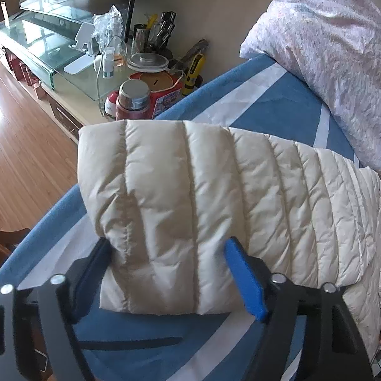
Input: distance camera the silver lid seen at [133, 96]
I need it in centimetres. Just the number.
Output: 45.3
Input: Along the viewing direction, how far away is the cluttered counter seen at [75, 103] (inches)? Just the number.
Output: 21.0
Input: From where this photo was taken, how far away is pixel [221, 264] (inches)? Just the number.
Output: 4.8
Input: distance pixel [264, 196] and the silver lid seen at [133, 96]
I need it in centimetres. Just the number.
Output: 44.1
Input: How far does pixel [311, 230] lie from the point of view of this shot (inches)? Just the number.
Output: 6.5
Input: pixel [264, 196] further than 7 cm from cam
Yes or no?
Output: Yes.
